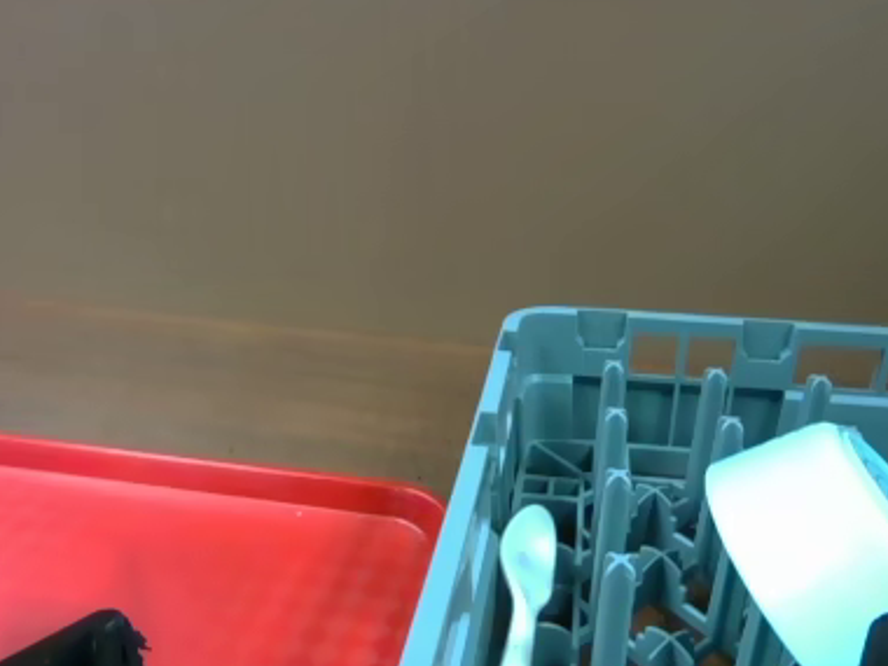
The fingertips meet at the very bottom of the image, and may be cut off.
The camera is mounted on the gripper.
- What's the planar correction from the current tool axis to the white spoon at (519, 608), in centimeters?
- right: 0.7 centimeters, then down: 13.8 centimeters
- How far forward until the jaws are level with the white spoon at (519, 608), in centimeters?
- 16.1 centimeters
